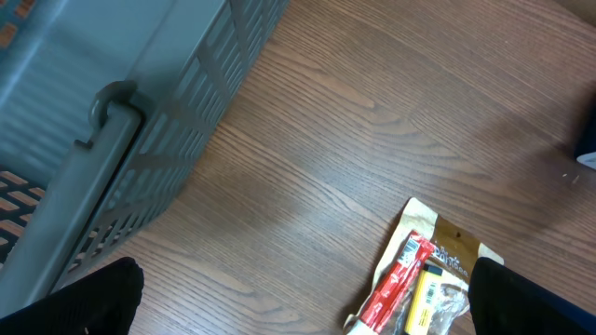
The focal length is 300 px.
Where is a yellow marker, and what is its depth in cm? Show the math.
Pixel: (426, 291)
Edges: (413, 297), (435, 304)
Size in the image = √((435 - 413)² + (304 - 297)²) = 23 px
Physical size ≈ 2.8 cm
Depth = focal length · physical size / size in the image = 300 · 2.8 / 23 = 36.5 cm
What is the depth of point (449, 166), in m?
0.402
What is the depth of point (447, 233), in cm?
38.8
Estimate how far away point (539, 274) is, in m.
0.409
